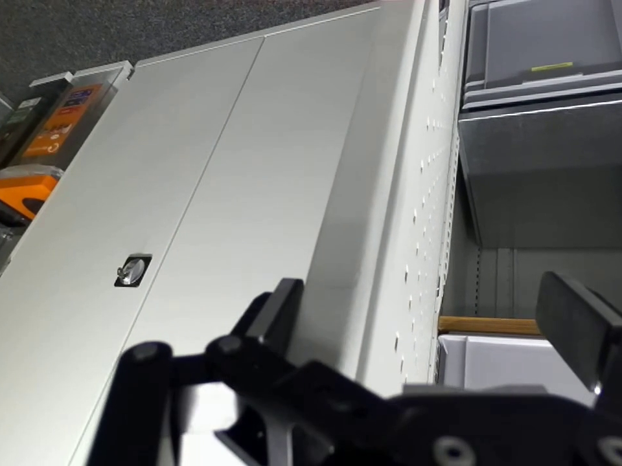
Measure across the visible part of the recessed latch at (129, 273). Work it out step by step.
Physical span ≈ 9.0 cm
Opposite edges: (123, 287), (139, 254)
Span in pixels = √((139 - 123)² + (287 - 254)²) = 37 px
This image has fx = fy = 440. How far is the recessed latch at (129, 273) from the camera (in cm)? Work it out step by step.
Distance from the camera = focal length · physical span / span in pixels = 440 · 9.0 / 37 = 107.0 cm
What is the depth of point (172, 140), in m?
1.428
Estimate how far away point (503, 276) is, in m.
1.426
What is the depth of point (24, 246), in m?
1.421
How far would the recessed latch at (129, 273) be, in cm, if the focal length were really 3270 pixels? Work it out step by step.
Distance from the camera = focal length · physical span / span in pixels = 3270 · 9.0 / 37 = 795.4 cm
